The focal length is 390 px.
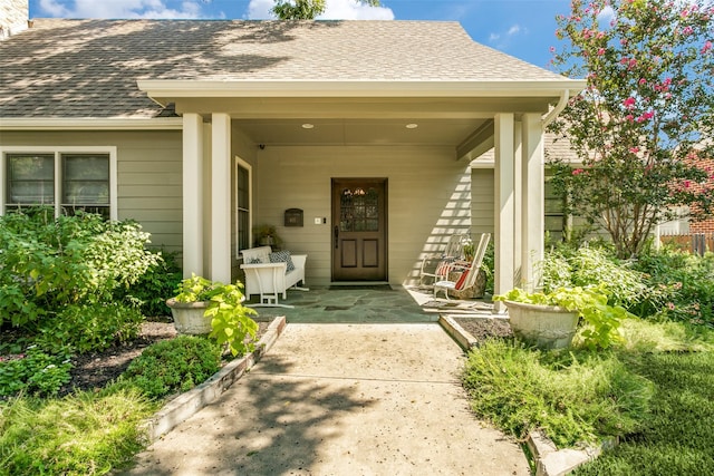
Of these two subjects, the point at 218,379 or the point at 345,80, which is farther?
the point at 345,80

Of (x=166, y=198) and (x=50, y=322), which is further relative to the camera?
(x=166, y=198)

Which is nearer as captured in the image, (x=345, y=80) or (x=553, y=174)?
(x=345, y=80)

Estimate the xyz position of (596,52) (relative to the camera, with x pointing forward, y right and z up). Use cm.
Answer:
(579, 354, 274)

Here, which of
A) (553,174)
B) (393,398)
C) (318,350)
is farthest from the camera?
(553,174)

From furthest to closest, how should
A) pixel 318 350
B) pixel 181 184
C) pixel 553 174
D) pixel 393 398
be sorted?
pixel 553 174 → pixel 181 184 → pixel 318 350 → pixel 393 398

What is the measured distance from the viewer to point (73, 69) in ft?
20.4

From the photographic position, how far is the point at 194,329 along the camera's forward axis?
138 inches

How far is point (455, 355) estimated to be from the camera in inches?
139

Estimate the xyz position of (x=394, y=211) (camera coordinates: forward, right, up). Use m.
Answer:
(7.53, 0.72, 0.52)

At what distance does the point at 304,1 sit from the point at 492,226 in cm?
1054

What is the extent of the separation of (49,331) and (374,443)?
322 centimetres

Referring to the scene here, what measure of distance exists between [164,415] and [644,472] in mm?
2499

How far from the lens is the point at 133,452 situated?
2.03 meters

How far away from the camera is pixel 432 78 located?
4617 mm

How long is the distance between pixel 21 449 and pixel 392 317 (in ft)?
12.0

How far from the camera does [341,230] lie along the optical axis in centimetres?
769

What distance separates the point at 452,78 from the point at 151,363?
417 centimetres

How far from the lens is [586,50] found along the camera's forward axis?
19.3ft

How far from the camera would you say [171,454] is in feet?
6.76

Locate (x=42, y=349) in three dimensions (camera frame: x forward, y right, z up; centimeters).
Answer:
(343, -275, -98)

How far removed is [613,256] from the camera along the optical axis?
505cm

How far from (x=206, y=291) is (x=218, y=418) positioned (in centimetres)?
132
